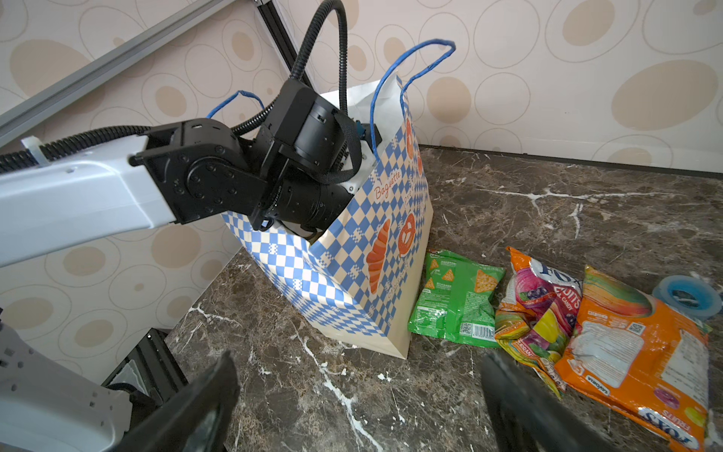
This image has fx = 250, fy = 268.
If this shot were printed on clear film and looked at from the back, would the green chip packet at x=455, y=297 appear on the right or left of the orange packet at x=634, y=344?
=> right
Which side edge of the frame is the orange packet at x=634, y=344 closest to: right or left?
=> right
